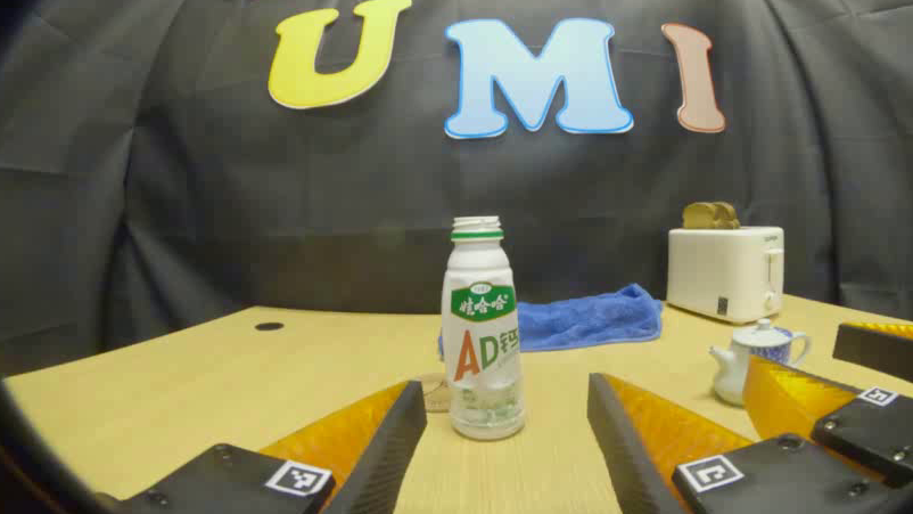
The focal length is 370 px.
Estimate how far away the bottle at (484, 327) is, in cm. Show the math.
Physical size ≈ 5.9 cm
Endpoints: (439, 331), (518, 325)
Size in pixels = √((518 − 439)² + (331 − 325)²) = 79 px
Depth = focal length × physical size ÷ size in pixels = 370 × 5.9 ÷ 79 = 27.6 cm
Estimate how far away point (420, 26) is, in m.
0.67
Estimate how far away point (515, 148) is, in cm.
68.1
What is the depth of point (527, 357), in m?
0.47
